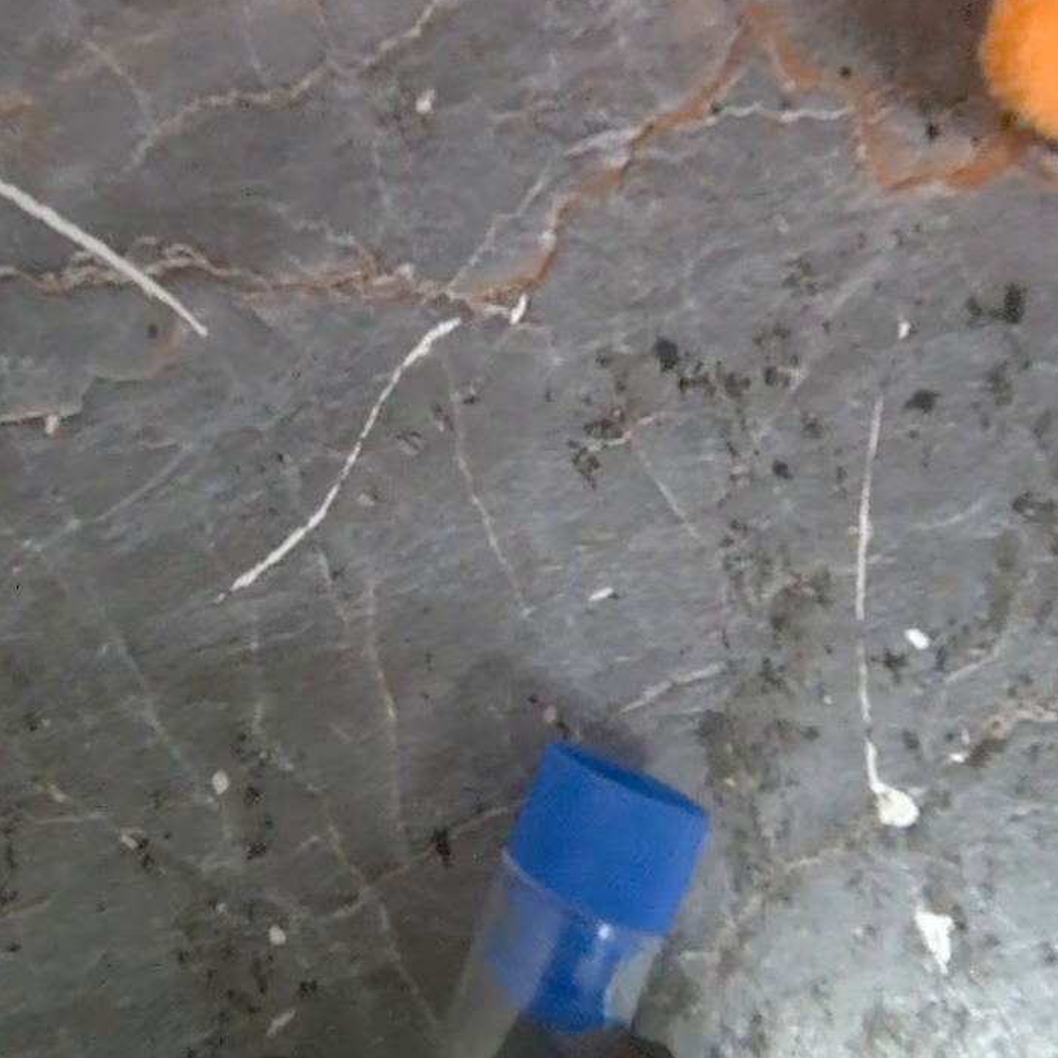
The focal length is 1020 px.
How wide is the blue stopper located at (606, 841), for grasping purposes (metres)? 0.016 metres
